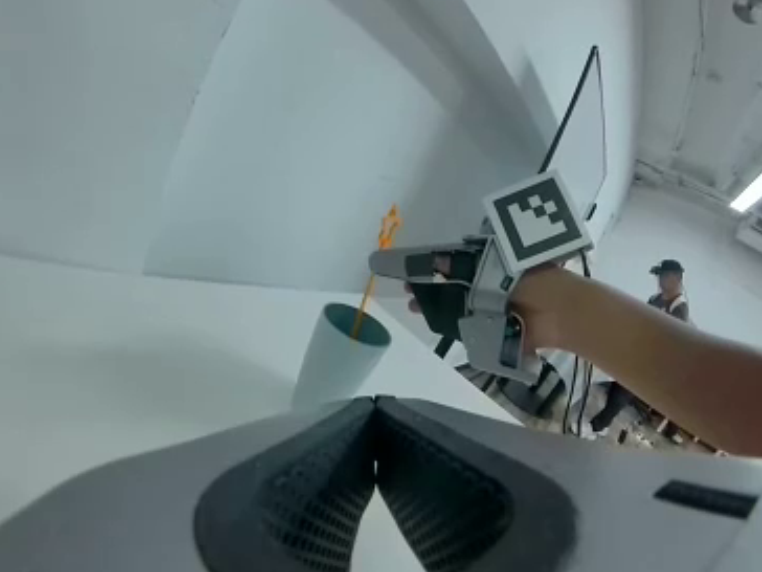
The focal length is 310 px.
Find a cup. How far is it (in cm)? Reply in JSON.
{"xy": [335, 365], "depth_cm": 29.2}
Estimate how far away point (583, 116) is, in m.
0.854
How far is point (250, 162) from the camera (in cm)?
60.3
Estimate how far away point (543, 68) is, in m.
0.880
